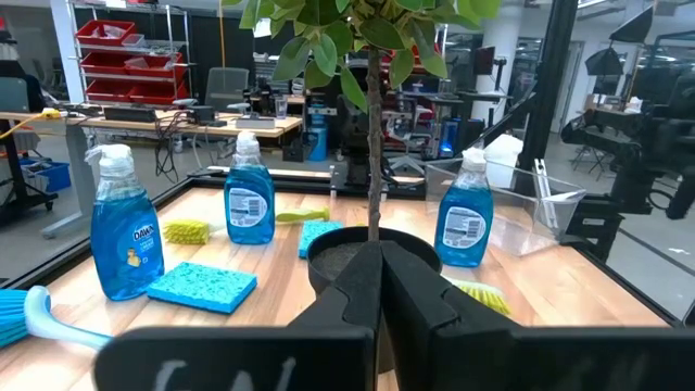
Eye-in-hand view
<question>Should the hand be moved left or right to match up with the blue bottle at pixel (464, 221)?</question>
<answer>right</answer>
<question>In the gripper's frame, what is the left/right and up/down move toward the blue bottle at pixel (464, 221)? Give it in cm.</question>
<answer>14.5 cm right, 13.7 cm down</answer>
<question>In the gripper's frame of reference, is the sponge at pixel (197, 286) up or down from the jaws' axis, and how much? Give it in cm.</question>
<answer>17.2 cm down</answer>
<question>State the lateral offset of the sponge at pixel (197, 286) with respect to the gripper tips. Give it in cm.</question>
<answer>18.4 cm left</answer>
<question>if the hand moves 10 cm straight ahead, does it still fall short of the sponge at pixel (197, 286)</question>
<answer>yes</answer>
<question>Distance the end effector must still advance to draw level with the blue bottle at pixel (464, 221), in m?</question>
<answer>approx. 0.346 m</answer>
